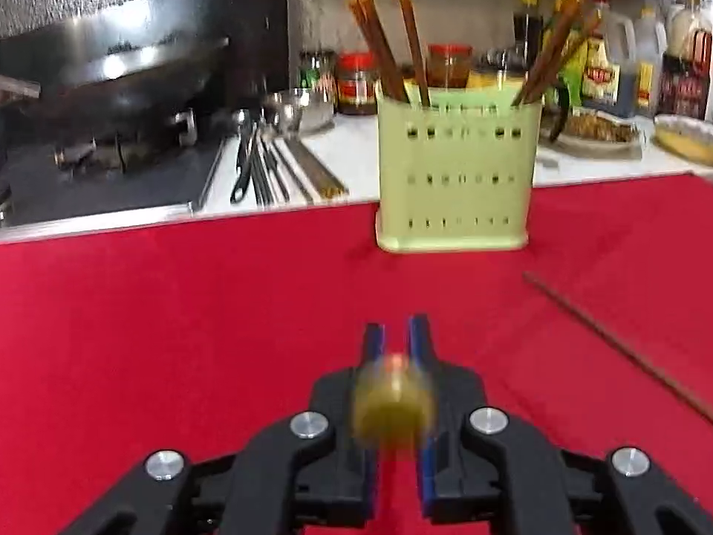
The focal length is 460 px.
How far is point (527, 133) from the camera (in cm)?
35.9
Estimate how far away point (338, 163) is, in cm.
60.5
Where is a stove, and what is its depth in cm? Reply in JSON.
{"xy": [150, 175], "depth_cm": 55.0}
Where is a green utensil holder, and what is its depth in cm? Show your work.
Pixel: (459, 158)
Edges: (379, 169), (532, 169)
Span in the image = 532 - 379 = 153 px
Physical span ~ 13.0 cm
Distance = focal length * physical span / span in the image = 460 * 13.0 / 153 = 39.1 cm
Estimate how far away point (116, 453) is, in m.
0.203
